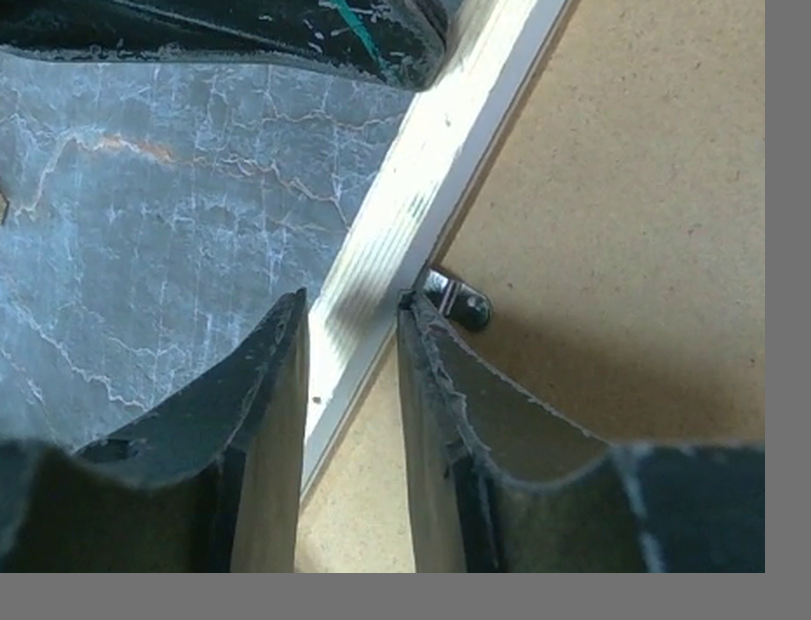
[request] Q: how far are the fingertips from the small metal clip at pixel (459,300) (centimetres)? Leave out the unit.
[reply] 2.1
